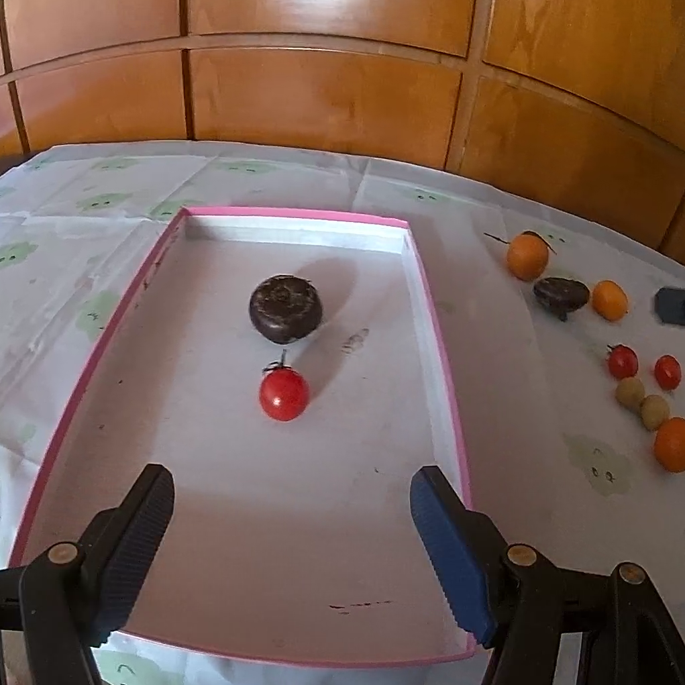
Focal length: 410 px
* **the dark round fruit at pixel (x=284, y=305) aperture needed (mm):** 42
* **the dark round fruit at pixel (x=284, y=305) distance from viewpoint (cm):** 24
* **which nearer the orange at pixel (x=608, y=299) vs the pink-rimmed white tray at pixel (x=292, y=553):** pink-rimmed white tray
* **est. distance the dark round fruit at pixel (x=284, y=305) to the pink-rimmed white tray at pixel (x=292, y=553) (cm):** 14
